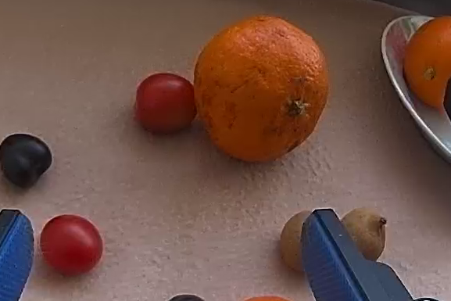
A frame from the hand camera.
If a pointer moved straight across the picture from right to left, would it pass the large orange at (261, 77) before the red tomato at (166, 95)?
Yes
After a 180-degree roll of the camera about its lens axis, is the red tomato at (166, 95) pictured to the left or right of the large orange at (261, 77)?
Right
